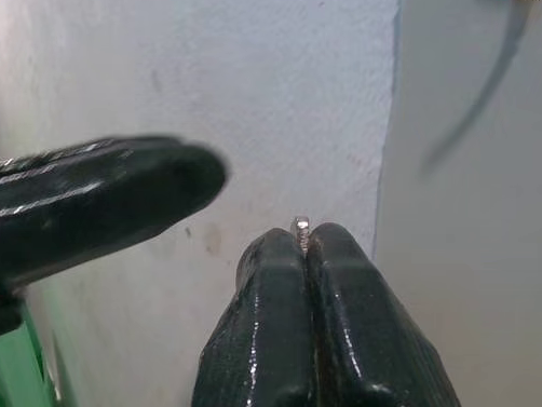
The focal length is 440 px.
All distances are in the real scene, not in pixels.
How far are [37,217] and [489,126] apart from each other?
12.6cm

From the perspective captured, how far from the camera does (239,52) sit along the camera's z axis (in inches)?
8.83

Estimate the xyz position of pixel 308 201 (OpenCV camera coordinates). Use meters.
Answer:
(0.017, -0.001, 0.200)

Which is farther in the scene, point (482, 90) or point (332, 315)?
point (482, 90)

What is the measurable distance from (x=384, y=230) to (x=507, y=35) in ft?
0.247

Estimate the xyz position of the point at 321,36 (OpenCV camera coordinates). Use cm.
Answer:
(2.0, -6.6, 17.6)

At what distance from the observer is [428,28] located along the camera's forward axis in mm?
136

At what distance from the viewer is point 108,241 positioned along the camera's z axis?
0.126 m

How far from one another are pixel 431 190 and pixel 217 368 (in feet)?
0.352

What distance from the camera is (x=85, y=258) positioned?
127 mm

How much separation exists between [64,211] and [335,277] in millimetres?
81

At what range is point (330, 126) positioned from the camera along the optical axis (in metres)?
0.180

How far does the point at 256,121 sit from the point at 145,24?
0.152 m

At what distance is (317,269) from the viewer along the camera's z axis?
7.7cm

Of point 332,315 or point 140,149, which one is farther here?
point 140,149

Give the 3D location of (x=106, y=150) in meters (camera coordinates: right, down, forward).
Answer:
(-0.047, -0.015, 0.125)

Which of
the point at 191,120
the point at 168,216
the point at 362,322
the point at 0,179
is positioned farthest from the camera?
the point at 191,120

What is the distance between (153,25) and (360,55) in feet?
0.643

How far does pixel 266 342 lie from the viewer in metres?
0.060

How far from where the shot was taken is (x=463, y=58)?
128mm

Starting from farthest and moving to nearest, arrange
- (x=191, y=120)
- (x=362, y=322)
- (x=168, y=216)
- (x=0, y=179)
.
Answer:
(x=191, y=120) > (x=168, y=216) > (x=0, y=179) > (x=362, y=322)

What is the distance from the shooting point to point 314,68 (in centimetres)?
18.1

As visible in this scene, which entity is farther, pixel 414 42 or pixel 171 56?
pixel 171 56
